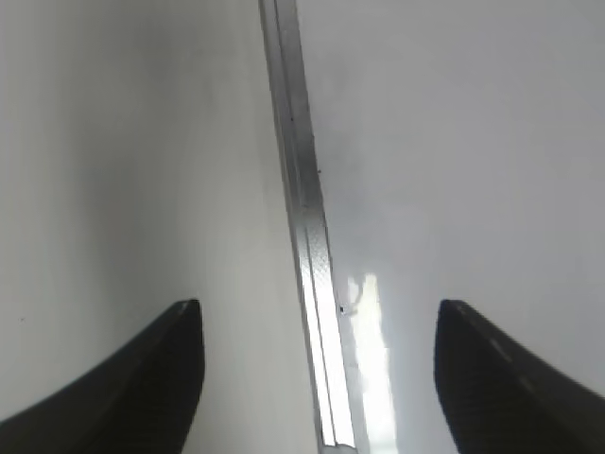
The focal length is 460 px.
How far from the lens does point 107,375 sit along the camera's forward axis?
0.084 metres

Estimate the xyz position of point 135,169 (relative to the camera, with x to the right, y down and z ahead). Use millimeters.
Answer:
(-91, -23, 256)

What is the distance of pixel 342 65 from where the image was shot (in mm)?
255

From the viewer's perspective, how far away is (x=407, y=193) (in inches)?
10.19

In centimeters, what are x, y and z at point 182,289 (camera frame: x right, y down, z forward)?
(-6.7, 4.4, 26.0)

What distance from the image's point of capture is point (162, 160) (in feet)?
0.842

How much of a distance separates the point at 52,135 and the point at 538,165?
0.267 meters

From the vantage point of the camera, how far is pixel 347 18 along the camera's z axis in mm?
254

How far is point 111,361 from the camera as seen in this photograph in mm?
89

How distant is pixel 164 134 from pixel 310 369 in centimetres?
15.4

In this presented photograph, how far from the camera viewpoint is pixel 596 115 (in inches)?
10.30

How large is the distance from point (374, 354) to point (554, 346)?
102 millimetres

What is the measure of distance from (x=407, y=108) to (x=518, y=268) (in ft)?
0.358

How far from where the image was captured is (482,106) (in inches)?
10.19

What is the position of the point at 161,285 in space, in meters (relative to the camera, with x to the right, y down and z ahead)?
(-0.078, 0.041, 0.259)

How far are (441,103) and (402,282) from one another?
0.333 feet

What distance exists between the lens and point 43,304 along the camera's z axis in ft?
0.841

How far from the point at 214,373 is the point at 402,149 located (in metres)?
0.163
